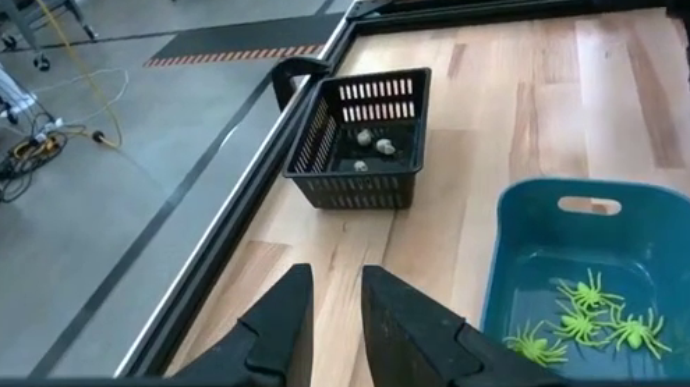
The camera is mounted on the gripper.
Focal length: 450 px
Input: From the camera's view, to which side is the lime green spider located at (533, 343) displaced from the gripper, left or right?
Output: right
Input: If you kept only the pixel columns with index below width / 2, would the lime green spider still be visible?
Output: no
